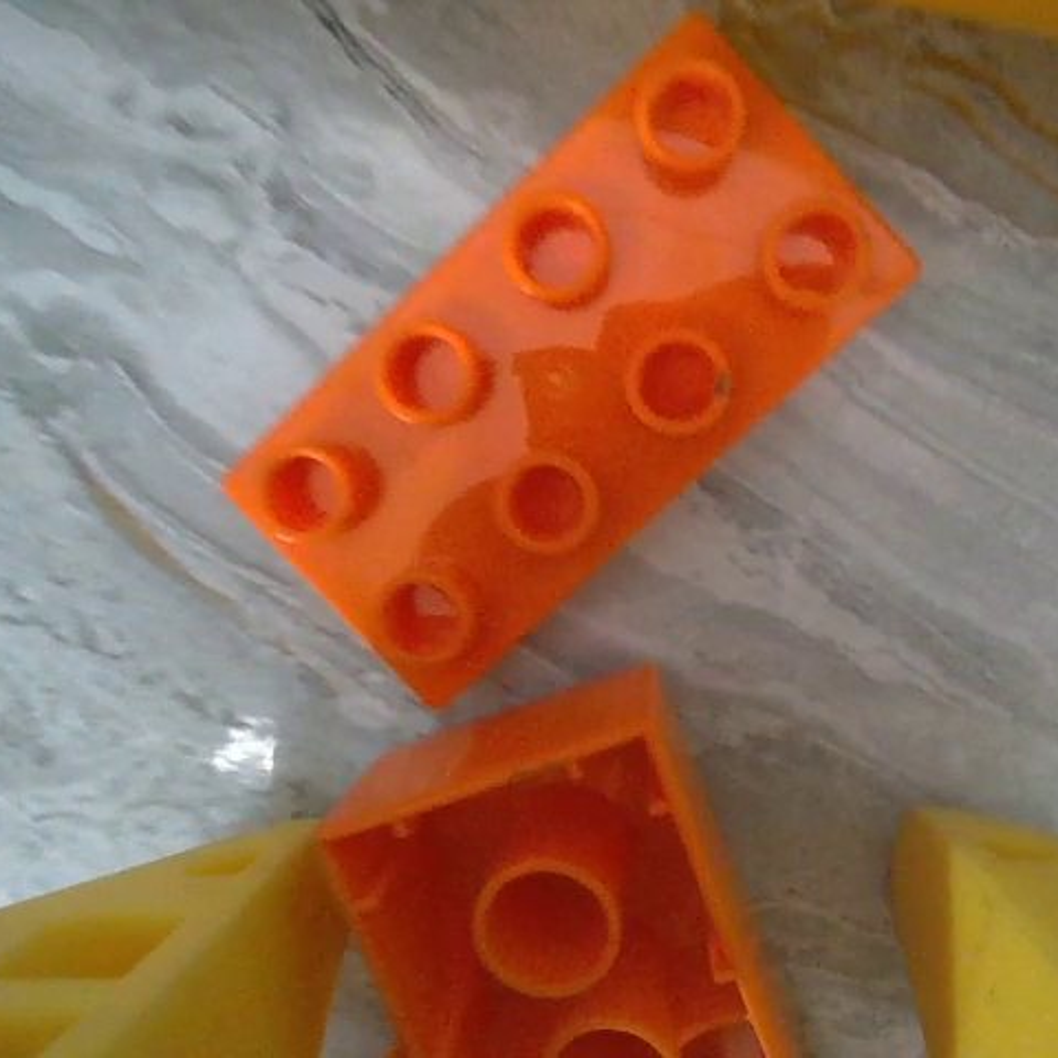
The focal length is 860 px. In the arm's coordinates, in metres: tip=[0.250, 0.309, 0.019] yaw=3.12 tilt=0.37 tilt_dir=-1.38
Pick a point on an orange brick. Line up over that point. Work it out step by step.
Orange brick: pixel (688, 254)
Going straight down, the gripper lands at: (621, 855)
Gap right in the image ≈ 0.009 m
Gap up in the image ≈ 0.061 m
Image right, in the arm's axes = (cos(yaw), sin(yaw)) = (cos(3.12), sin(3.12)) = (-1.000, 0.022)
Image up, in the arm's axes = (-sin(yaw), cos(yaw)) = (-0.022, -1.000)
Move = gap right × image right + gap up × image up = 0.009 × (-1.000, 0.022) + 0.061 × (-0.022, -1.000) = (-0.010, -0.061) m
New position = tip + move = (0.250, 0.309) + (-0.010, -0.061) = (0.240, 0.248) m
Distance to move = √((-0.010)² + (-0.061)²) = 0.062 m
Lined up to begin with (within 0.02 m)? 0.062 ≥ 0.02, so no
